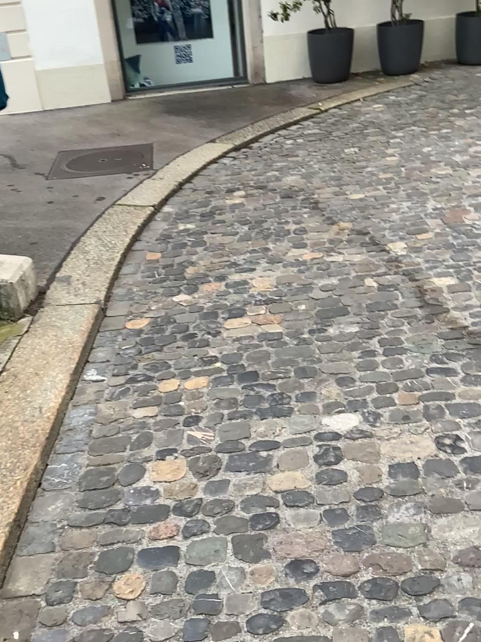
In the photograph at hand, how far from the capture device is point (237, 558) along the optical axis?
1893mm

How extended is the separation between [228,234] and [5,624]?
105 inches

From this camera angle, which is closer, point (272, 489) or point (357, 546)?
point (357, 546)

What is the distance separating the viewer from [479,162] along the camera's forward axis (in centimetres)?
463

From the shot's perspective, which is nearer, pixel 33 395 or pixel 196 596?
pixel 196 596

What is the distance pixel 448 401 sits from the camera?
2.39m

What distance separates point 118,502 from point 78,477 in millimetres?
207

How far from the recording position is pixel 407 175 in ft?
15.0

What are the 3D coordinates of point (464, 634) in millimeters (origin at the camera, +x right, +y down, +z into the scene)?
(530, 741, 1614)

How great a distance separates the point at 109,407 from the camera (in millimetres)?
2599

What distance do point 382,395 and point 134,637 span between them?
1.20 metres

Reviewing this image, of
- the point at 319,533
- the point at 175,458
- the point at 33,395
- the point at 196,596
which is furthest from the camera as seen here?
the point at 33,395

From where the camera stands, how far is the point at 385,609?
1698 millimetres

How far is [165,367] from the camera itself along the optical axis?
2.81m

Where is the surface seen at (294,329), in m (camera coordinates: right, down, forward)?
(0.24, 0.04, 2.96)

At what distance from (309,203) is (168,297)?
1.48m

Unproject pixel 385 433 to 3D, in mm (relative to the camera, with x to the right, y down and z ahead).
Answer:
(491, 379, 2278)

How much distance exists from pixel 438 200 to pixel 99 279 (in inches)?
84.5

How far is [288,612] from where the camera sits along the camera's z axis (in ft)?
5.67

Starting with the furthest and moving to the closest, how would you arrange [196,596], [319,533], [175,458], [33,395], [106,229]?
[106,229]
[33,395]
[175,458]
[319,533]
[196,596]

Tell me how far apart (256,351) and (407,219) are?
1.61 meters

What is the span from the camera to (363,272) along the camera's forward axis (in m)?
3.38

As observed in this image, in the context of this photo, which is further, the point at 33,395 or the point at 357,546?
the point at 33,395
